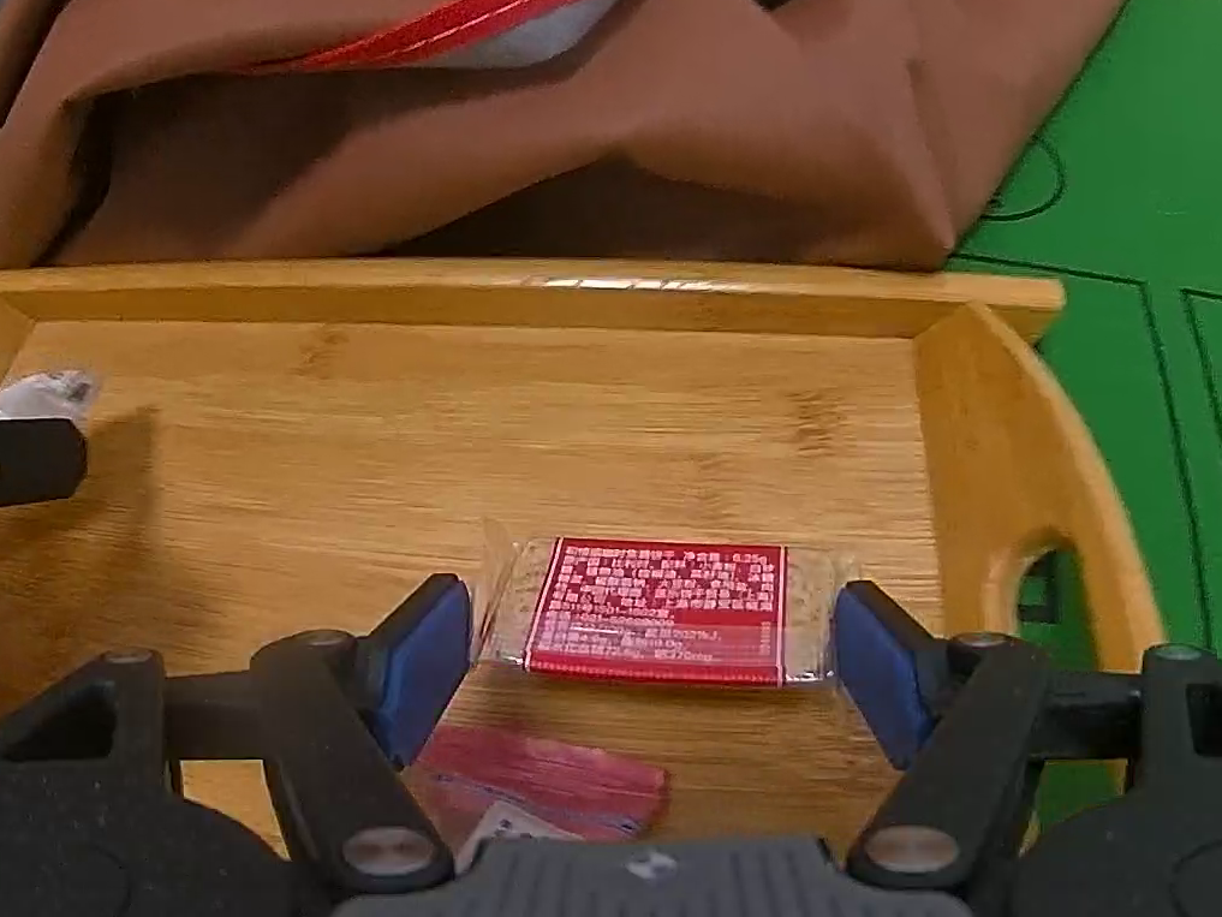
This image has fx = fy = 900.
Guess the length of the red label. (in inches)
=> 1.6 inches.
How far from the red label seen at (620, 607) is the bamboo tray seen at (307, 439)? (in inches)
=> 4.7 inches.
What depth would a depth sensor at the camera report for the bamboo tray? (in inches)
=> 9.0 inches.
